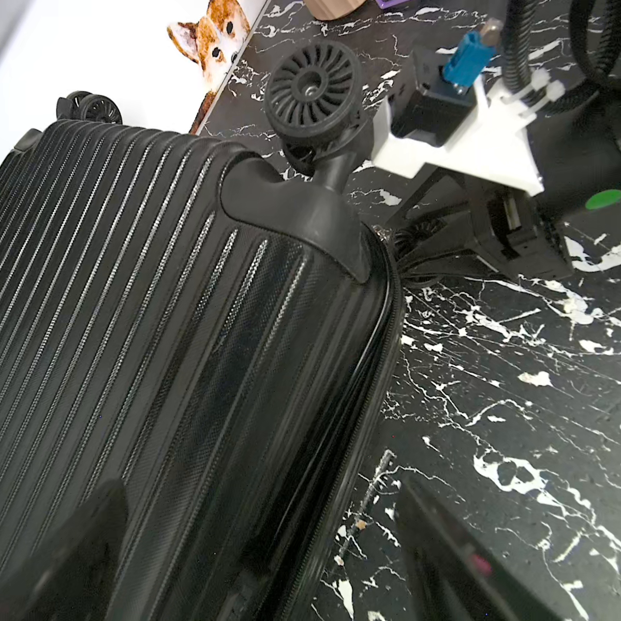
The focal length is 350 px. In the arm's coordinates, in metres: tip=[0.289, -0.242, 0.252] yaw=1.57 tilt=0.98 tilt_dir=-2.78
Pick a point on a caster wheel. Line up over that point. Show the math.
Caster wheel: at (313, 93)
Where the gripper would land: (316, 492)
Gap right in the image ≈ 0.019 m
Gap up in the image ≈ 0.157 m
Image right, in the arm's axes = (cos(yaw), sin(yaw)) = (cos(1.57), sin(1.57)) = (0.001, 1.000)
Image up, in the arm's axes = (-sin(yaw), cos(yaw)) = (-1.000, 0.001)
Move = gap right × image right + gap up × image up = 0.019 × (0.001, 1.000) + 0.157 × (-1.000, 0.001) = (-0.157, 0.019) m
Goal = tip + move = (0.289, -0.242) + (-0.157, 0.019) = (0.132, -0.223) m
Length of the move = √((-0.157)² + 0.019²) = 0.158 m
Lined up before moving (within 0.02 m)? 0.158 ≥ 0.02, so no
